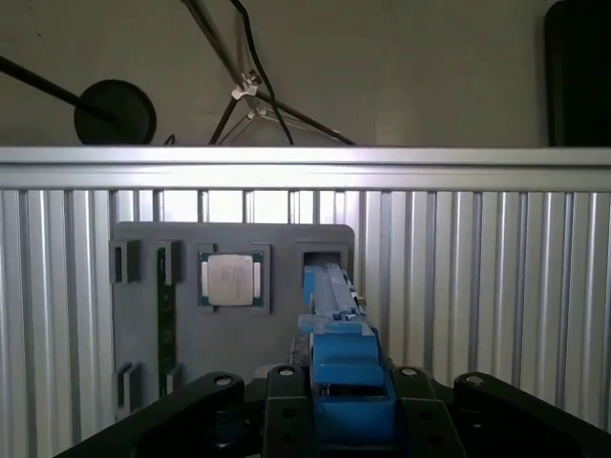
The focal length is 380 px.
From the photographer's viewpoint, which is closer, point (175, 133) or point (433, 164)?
point (433, 164)

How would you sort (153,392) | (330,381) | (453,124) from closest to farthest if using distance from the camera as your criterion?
(330,381) < (153,392) < (453,124)

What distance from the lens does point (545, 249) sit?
0.330 metres

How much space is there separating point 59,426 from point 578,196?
0.504 meters

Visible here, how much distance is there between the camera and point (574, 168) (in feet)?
1.083

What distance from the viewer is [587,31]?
3.465 feet

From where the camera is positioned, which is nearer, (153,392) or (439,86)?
(153,392)

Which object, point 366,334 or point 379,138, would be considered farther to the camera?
point 379,138

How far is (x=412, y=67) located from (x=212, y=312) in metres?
1.087

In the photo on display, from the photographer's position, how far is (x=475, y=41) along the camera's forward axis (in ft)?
3.770

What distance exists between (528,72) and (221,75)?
3.072 ft

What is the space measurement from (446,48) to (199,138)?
2.647ft

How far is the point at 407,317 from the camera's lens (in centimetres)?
33.1

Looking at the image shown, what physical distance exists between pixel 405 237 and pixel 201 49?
1.083 m

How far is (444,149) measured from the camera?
330 millimetres

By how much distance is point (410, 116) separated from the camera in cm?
114.4

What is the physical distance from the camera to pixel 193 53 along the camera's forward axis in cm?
115.6

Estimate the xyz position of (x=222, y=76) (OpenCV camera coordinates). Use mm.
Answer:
(-252, -483, 1153)

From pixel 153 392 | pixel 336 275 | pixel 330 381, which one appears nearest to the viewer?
pixel 330 381

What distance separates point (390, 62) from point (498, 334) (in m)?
1.027

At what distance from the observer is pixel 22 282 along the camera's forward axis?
33.2cm

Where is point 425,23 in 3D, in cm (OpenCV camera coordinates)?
(36.9, -65.0, 115.2)

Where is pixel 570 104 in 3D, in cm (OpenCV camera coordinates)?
(74.6, -36.6, 105.1)
